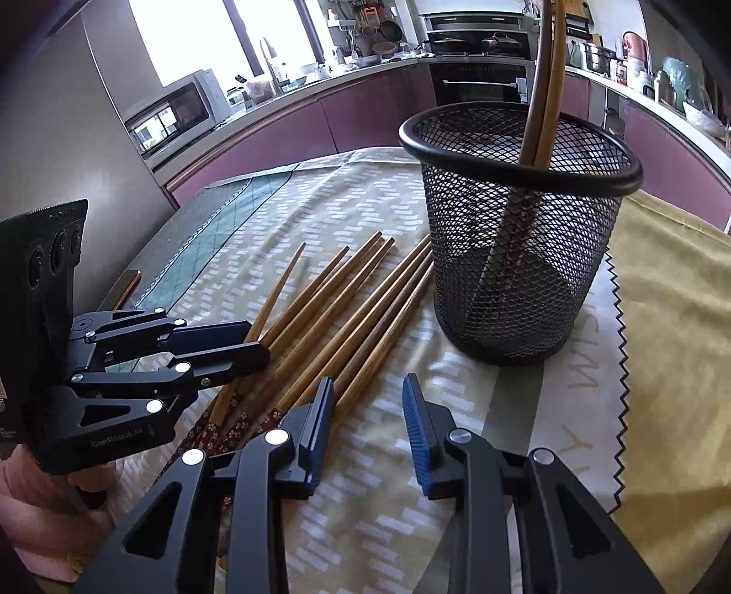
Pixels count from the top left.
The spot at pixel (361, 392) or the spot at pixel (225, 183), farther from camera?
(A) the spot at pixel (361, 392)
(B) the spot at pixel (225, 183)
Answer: B
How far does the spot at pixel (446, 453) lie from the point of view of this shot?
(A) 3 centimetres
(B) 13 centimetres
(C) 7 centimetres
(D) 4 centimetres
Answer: C
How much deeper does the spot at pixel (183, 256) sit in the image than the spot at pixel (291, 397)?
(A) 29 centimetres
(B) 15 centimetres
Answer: B
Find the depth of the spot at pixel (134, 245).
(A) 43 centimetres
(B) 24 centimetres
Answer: A
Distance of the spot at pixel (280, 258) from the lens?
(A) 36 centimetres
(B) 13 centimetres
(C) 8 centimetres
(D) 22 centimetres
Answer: D
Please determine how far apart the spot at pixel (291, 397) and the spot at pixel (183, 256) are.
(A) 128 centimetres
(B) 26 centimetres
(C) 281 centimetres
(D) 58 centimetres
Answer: B
